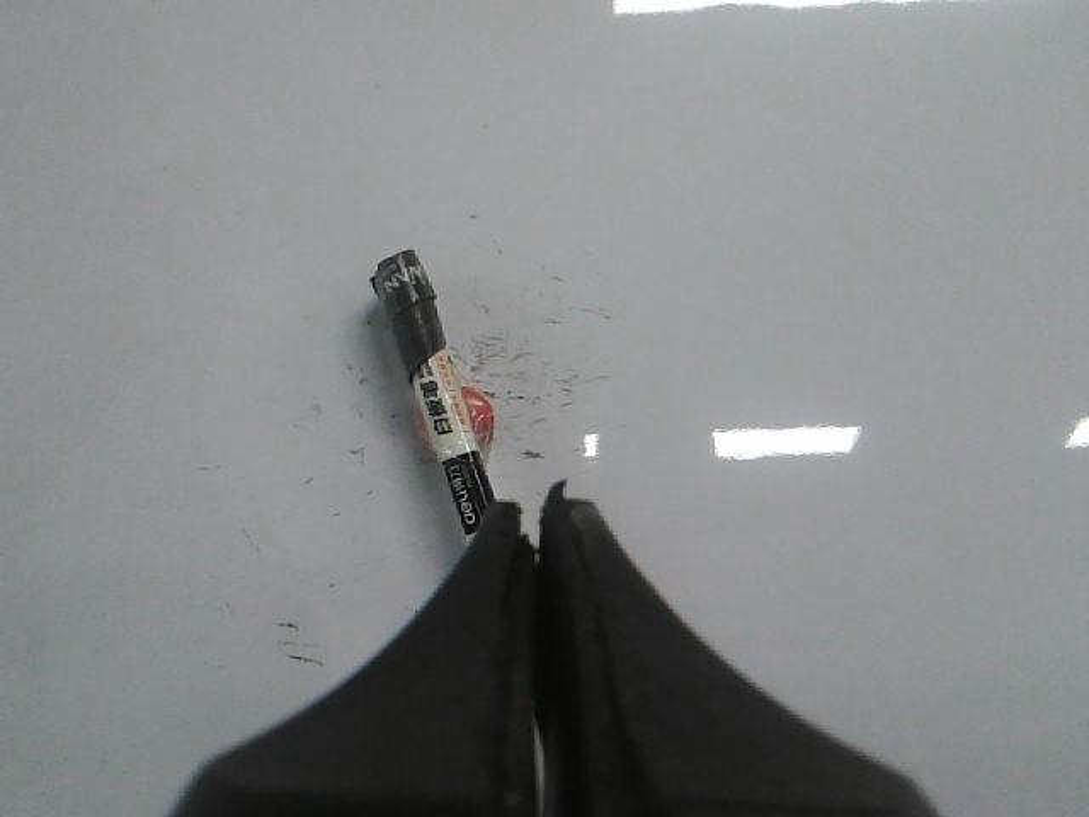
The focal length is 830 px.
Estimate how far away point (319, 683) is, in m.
0.312
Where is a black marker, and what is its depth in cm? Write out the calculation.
Location: (402, 285)
Edges: (418, 399), (461, 383)
Span in the image = √((461 − 418)² + (399 − 383)²) = 46 px
Actual span ≈ 1.7 cm
Distance from the camera = focal length × actual span / span in the image = 830 × 1.7 / 46 = 30.7 cm
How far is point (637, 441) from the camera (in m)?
0.329
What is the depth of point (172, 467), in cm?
32.4
